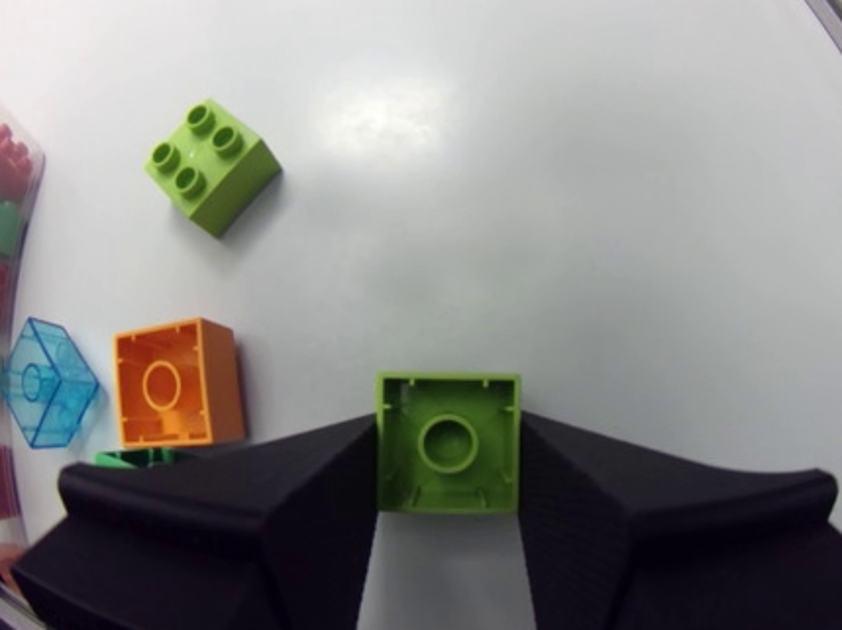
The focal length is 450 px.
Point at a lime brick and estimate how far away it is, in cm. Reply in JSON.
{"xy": [450, 440], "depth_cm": 10.0}
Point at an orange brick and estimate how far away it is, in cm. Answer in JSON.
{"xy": [175, 383], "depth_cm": 10.4}
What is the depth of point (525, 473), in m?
0.090
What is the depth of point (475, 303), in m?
0.122
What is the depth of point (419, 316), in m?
0.122
